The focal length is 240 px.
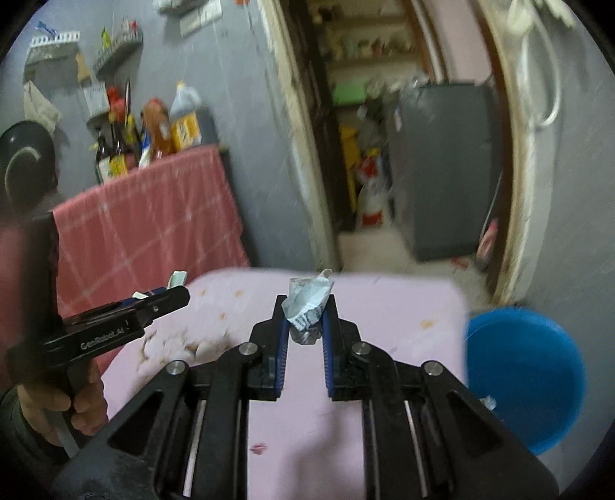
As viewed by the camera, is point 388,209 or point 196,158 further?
point 388,209

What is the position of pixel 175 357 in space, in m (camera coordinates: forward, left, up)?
(0.246, 0.164, -0.146)

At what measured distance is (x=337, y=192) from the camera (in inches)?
58.40

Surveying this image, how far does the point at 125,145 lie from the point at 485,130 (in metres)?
1.414

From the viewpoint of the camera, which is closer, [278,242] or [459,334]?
[459,334]

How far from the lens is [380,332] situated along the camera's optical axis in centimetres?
22.5

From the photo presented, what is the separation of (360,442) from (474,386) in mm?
404

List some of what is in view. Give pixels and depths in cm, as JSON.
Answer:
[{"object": "crumpled wrapper", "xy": [308, 308], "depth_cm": 10.1}]

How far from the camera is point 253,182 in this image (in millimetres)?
710

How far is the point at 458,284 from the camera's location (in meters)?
0.890

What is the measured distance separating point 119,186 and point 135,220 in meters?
0.074

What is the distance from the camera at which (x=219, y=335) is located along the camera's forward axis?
11.18 inches

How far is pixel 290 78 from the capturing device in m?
0.542

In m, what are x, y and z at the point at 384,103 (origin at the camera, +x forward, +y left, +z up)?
(1.092, -0.453, 0.783)

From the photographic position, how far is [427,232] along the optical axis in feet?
3.321

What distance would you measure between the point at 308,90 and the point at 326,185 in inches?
13.07

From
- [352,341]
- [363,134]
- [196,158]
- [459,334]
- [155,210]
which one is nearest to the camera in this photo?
[352,341]

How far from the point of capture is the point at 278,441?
14.1 cm
